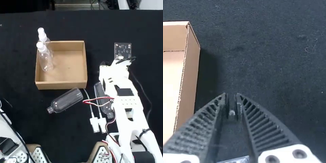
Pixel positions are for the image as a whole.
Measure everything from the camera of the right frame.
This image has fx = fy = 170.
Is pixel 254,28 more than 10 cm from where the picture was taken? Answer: Yes
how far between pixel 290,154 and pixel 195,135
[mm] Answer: It comes to 49 mm.
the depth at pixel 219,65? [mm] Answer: About 231 mm from the camera.
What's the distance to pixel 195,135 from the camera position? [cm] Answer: The camera is 9.3 cm from pixel 195,135.
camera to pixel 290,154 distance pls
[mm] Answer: Maybe 79 mm.
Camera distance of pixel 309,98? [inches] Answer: Somewhere near 8.1 in.
